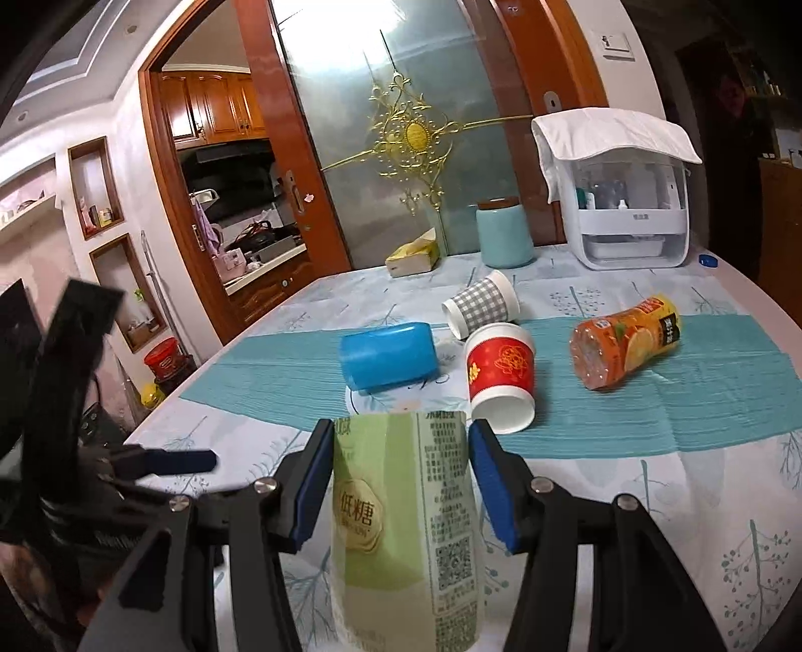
Input: The grey checked paper cup at pixel [488, 302] or the orange bottle, farther from camera?
Output: grey checked paper cup
Input: will need to grip the blue cup at pixel [399, 354], how wide is it
Report lengths in mm. Roughly is fine. Leave out the unit.
Output: 64
Input: how long is the blue cup at pixel [399, 354] actually, not in the image
Report lengths in mm. Roughly is fine. Leave out the unit.
Output: 102
Input: Based on this photo, what's the distance between the red paper cup at pixel [499, 358] and the orange bottle at pixel [608, 347]? Report lengths in mm. Roughly is fine. Leave out the unit.
Output: 98
Input: What is the distance between the camera and the red paper cup at pixel [499, 358]? Report lengths in mm. Roughly is fine. Leave out the unit.
Output: 240
